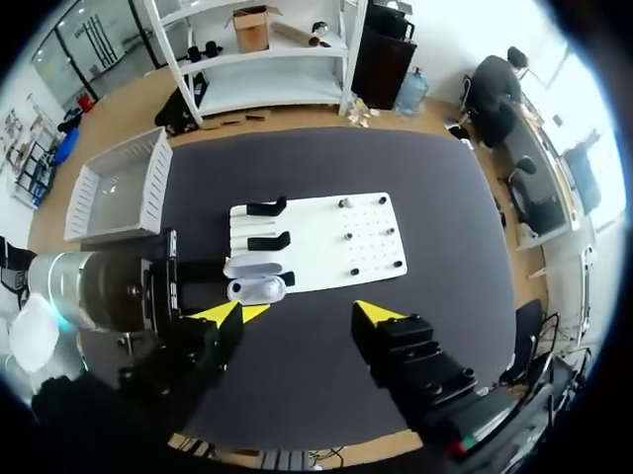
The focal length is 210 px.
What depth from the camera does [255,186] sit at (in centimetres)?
38.2

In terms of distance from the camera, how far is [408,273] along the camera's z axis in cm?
33.4

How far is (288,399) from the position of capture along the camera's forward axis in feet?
0.86

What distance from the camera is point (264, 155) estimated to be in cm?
40.5

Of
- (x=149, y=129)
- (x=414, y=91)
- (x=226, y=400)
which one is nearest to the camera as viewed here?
(x=226, y=400)

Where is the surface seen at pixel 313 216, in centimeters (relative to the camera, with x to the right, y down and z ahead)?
(1.6, -2.3, 35.8)

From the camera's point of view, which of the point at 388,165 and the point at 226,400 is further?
the point at 388,165

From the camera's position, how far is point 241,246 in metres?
0.34

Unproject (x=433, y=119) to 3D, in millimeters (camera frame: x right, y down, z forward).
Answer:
(1225, -1044, 1492)

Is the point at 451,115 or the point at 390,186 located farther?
the point at 451,115

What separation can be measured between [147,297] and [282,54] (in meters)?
1.32

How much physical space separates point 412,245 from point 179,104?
1.87 meters

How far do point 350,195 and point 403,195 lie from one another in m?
0.11

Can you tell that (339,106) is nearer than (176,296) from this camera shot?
No

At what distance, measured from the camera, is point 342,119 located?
4.641 feet

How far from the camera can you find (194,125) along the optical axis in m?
1.34

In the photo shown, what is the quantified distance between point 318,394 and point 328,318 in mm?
140

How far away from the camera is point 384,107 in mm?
1446

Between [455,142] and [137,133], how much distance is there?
7.843 feet

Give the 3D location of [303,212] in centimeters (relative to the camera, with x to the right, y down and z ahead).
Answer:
(-0.1, -3.0, 36.0)

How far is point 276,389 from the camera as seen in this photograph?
0.880 ft

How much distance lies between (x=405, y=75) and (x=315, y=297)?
5.400 feet

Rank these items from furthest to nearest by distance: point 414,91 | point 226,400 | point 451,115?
point 451,115, point 414,91, point 226,400
